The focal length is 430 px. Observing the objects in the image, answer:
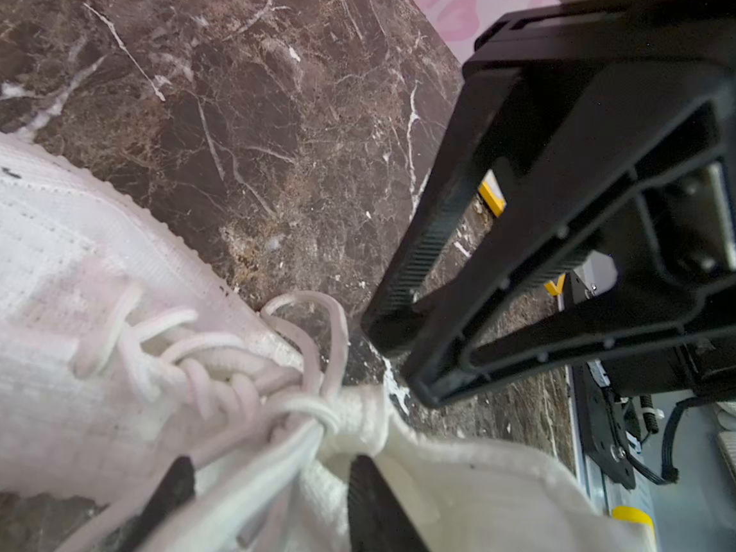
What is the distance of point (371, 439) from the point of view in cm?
13.0

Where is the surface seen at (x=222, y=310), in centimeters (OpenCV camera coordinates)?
(-5.2, 1.2, 14.7)

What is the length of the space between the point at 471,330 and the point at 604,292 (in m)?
0.042

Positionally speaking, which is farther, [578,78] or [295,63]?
[295,63]

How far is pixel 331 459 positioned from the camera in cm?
12.8

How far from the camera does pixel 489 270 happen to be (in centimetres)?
10.6

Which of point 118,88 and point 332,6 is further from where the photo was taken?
point 332,6

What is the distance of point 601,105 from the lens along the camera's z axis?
0.333 ft

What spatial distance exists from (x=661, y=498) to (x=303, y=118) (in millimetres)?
493

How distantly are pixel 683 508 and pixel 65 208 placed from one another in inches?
25.13

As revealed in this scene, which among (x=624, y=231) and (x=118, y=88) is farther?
(x=118, y=88)

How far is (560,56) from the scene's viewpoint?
0.115 m

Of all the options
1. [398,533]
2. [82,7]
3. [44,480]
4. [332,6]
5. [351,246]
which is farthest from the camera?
[332,6]

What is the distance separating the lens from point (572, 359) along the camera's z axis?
0.123 meters

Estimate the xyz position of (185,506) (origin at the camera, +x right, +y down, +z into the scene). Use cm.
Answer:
(-3.5, 4.1, 8.0)

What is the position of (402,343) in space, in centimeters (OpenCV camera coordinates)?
(0.8, 1.8, 13.4)

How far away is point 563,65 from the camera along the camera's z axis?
0.115 metres

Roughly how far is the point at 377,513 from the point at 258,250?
0.151 meters

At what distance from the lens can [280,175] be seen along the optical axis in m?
0.241

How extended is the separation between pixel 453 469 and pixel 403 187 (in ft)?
0.772

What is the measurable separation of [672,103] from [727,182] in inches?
0.83

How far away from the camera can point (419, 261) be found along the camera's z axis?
0.128m

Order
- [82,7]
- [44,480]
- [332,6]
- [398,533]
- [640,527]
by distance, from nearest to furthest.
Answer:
[398,533] → [44,480] → [640,527] → [82,7] → [332,6]
